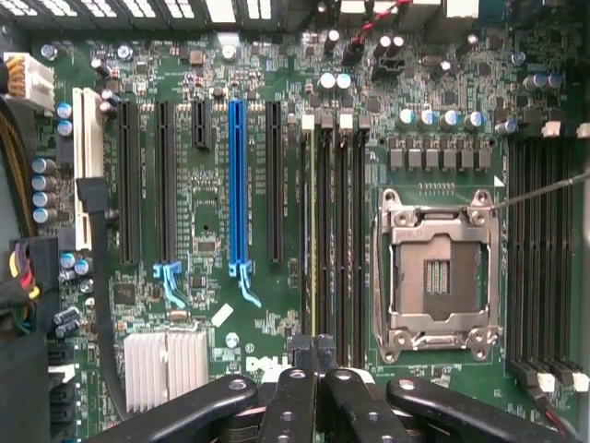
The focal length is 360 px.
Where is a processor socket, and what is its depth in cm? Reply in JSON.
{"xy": [441, 299], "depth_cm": 21.3}
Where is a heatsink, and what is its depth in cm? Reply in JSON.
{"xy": [167, 366], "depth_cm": 20.2}
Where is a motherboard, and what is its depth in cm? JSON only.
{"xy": [218, 159], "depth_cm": 20.8}
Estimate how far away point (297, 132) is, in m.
0.210
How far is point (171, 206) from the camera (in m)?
0.203
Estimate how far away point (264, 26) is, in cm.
20.2
